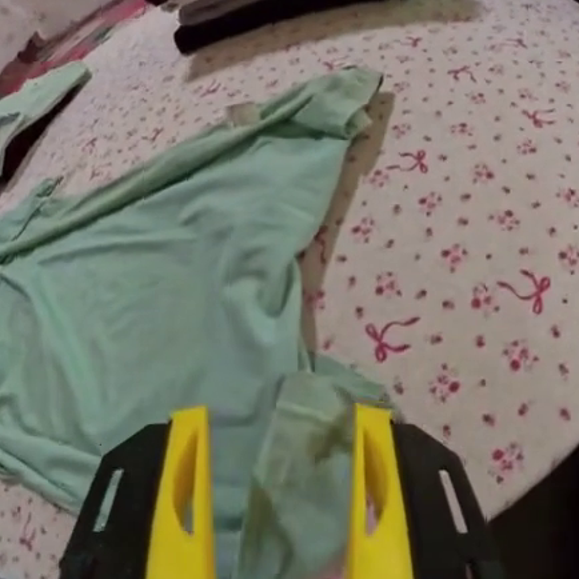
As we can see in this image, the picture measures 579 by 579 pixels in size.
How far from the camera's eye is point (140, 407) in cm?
25.1

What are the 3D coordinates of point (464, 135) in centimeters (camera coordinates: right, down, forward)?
(13.8, -13.2, 28.5)

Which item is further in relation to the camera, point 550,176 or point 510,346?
point 550,176

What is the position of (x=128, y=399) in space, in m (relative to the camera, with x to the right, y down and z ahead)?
(-0.123, 0.078, 0.259)

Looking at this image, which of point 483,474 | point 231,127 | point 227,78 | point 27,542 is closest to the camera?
point 483,474

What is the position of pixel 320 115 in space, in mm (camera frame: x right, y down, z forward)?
(27, -153, 321)

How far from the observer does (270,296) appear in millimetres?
251

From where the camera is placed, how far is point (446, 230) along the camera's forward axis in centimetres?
24.5

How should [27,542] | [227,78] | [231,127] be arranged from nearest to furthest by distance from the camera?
[27,542] → [231,127] → [227,78]

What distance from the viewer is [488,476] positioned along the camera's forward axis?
162 millimetres

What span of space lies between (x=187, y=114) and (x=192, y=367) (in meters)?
0.339

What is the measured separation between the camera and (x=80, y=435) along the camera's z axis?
259mm

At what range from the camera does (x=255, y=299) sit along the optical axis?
257 millimetres

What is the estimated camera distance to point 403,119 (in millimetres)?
314

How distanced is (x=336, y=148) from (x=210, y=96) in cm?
23.0

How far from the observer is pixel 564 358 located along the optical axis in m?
0.180

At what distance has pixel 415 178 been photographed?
275 mm

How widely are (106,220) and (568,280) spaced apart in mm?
422

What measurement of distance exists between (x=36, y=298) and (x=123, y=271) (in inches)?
5.62

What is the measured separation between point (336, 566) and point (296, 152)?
31.6 centimetres

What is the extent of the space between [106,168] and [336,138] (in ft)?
1.007

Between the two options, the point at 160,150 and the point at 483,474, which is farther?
the point at 160,150
